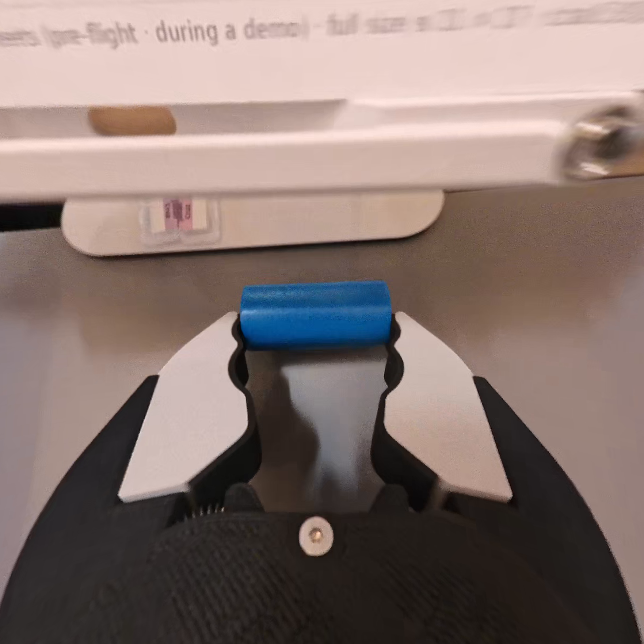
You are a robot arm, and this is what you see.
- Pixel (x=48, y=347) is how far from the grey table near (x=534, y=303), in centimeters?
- The distance is about 26.2 cm.
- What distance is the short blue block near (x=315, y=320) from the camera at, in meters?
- 0.120 m from the camera.
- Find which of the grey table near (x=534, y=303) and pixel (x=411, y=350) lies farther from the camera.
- The grey table near (x=534, y=303) is farther.
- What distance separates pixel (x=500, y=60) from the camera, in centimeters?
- Maybe 5.4 cm.
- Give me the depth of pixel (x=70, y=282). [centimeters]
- Roughly 16.8 cm.
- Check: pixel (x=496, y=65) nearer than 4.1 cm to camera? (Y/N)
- N.
